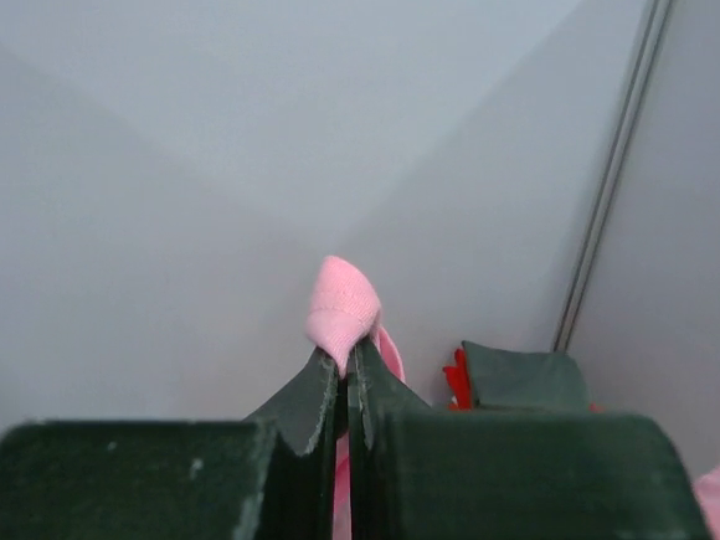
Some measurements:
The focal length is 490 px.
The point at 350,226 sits 77.3 centimeters from the camera.
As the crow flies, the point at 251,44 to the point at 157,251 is 30.0 centimeters.
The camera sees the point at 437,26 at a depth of 67.9 centimeters.
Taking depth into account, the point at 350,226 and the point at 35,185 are 42.3 centimeters apart.
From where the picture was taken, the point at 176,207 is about 65.4 centimeters away.
